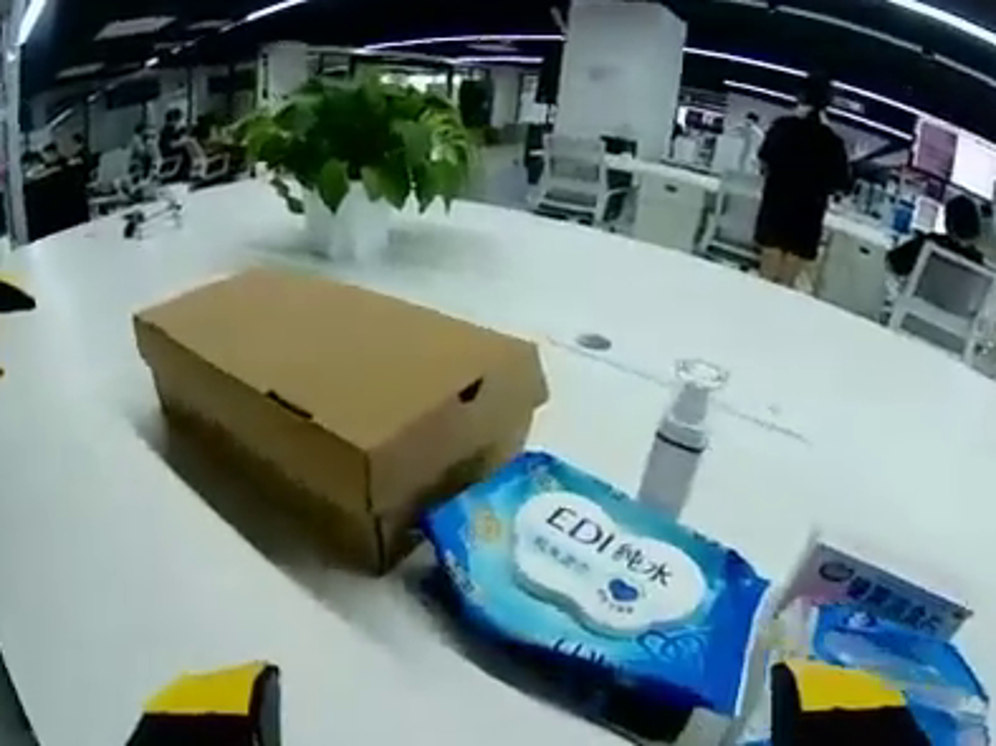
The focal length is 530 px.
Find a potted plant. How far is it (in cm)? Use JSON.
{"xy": [350, 150], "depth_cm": 64.2}
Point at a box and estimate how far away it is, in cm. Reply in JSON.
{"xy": [360, 403], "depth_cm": 26.8}
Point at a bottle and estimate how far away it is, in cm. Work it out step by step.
Location: (681, 436)
Edge pixels: (658, 509), (706, 362)
Size in the image = √((706 - 658)² + (509 - 362)²) = 155 px
True size ≈ 9.0 cm
Distance from the camera = focal length × true size / size in the image = 530 × 9.0 / 155 = 30.8 cm
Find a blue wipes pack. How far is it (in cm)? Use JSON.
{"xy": [562, 567], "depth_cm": 26.3}
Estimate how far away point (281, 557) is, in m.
0.289
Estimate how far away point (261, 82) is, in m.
4.864
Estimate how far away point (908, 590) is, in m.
0.231
